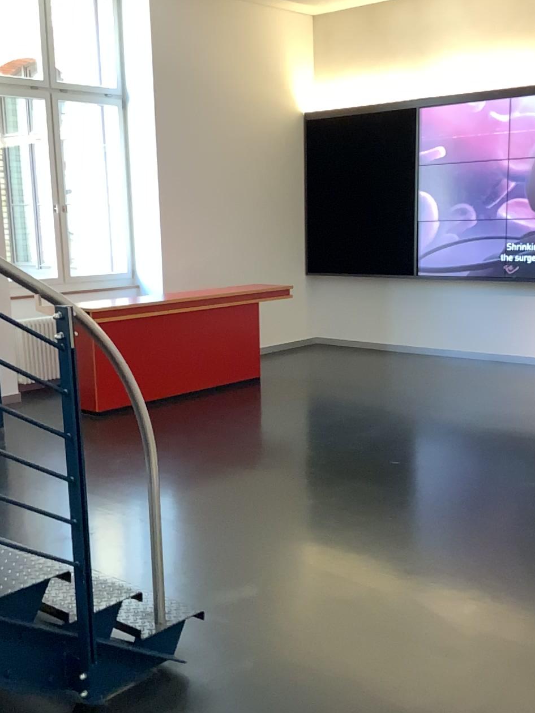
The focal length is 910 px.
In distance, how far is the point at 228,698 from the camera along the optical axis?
9.90 ft

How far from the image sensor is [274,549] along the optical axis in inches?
170

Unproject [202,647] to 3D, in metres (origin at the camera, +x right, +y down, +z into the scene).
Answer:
(-0.24, 1.10, 3.38)

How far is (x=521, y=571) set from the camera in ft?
13.1

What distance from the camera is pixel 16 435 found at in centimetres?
255

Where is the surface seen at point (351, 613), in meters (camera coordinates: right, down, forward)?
(0.34, 1.04, 3.64)

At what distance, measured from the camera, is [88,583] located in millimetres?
2900

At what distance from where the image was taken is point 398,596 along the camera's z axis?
12.4 ft

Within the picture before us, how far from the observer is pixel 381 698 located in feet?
9.86

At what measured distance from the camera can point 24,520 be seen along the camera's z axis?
2.63m

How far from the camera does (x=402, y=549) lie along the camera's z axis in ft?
14.1

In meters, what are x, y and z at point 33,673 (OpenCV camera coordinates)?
(-0.71, 0.97, 2.73)
